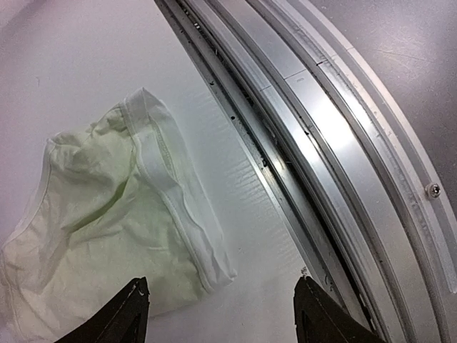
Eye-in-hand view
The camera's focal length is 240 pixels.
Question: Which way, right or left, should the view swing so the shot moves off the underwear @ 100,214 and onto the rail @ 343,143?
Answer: right

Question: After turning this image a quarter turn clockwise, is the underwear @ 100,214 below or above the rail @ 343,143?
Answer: above

